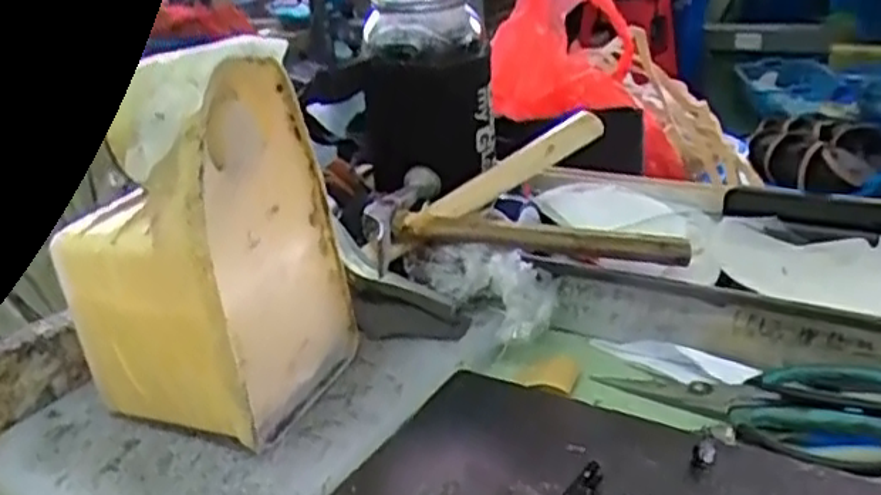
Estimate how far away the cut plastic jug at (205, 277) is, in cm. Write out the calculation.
Opposite edges: (217, 64), (324, 389)
Actual size ≈ 19.7 cm
Apparent size = √((324 - 217)² + (389 - 64)²) = 342 px
Focal length ≈ 820 px
Depth = focal length · actual size / apparent size = 820 · 19.7 / 342 = 47.2 cm
